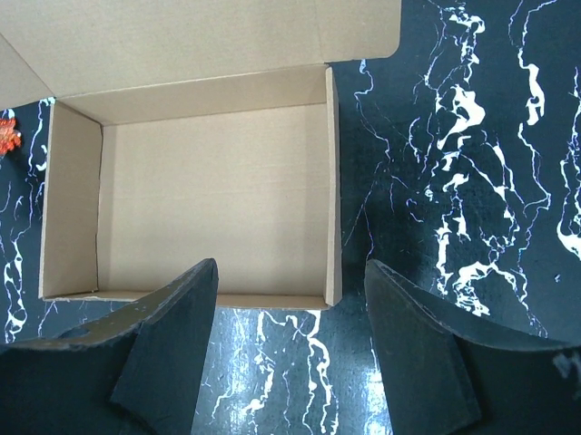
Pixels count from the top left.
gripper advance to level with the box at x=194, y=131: 0.219m
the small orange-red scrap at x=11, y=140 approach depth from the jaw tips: 0.255m
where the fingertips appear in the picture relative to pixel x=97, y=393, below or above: above
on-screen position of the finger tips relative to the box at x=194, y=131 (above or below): below
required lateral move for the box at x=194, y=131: left
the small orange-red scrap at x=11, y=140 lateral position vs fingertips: left by 0.326m
